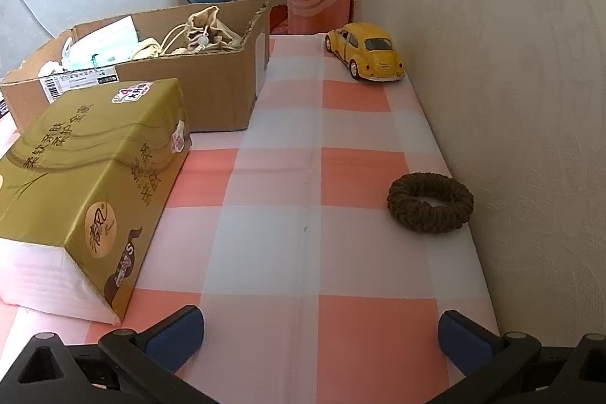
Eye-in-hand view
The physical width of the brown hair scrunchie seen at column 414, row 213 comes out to 47 mm.
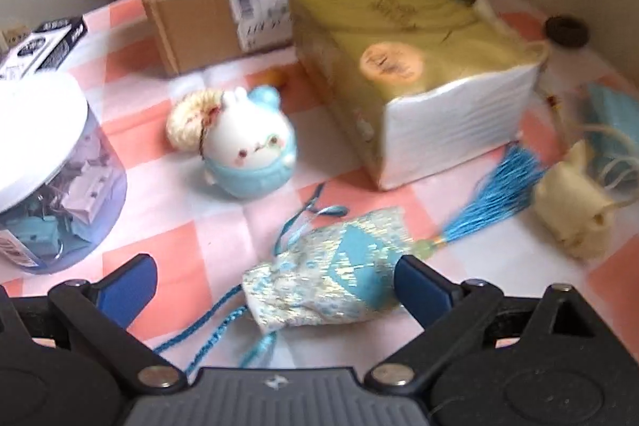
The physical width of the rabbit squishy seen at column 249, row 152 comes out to 46 mm.
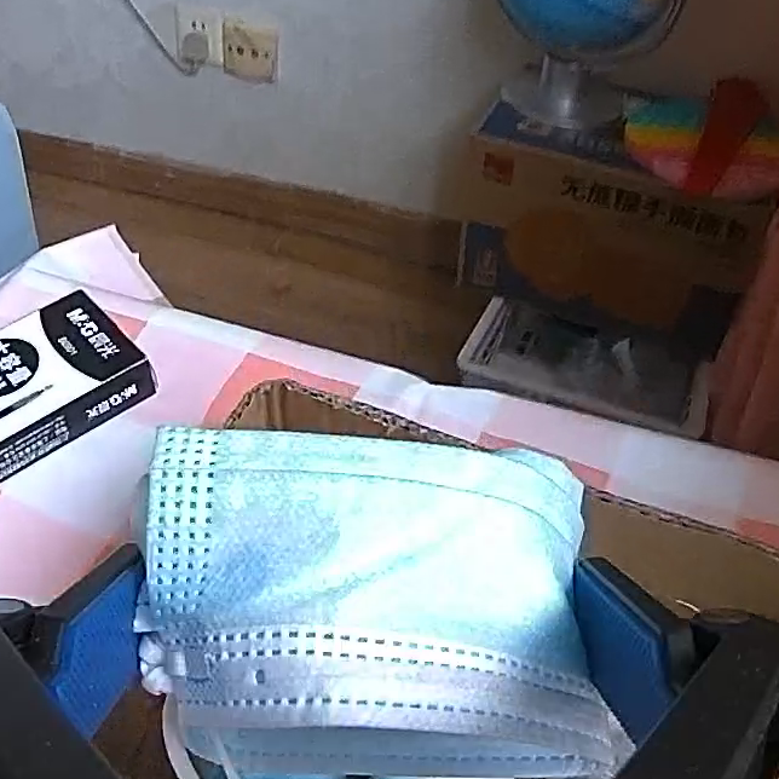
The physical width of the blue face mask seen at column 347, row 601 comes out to 60 mm.
